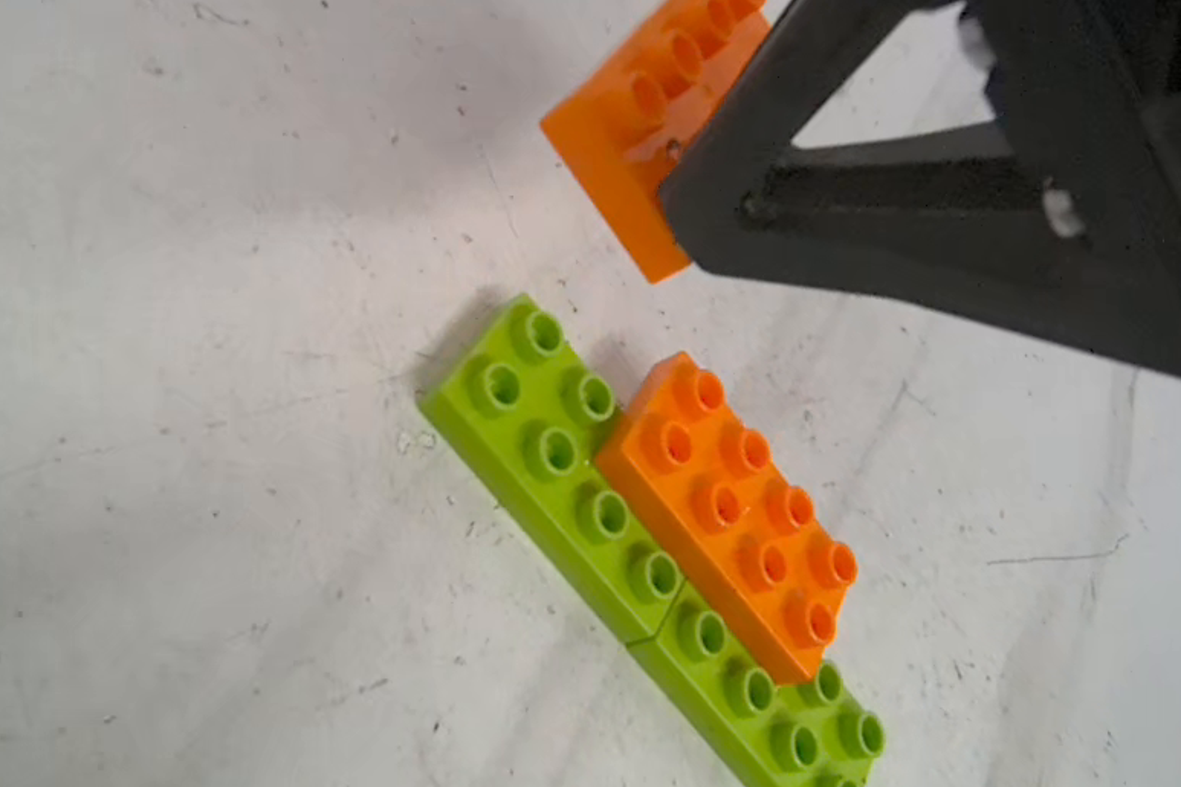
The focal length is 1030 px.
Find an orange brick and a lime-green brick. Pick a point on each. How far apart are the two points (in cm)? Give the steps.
Orange brick: at (683, 459), depth ≈ 20.3 cm
Lime-green brick: at (520, 407), depth ≈ 19.8 cm
Offset in the image plane ≈ 3.4 cm
Depth offset = 20.3 − 19.8 = 0.5 cm
Total distance = √(offset in the image plane² + depth offset²) = √(3.4² + 0.5²) = 3.4 cm
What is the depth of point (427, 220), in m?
0.209
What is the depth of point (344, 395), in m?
0.186
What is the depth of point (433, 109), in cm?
21.9
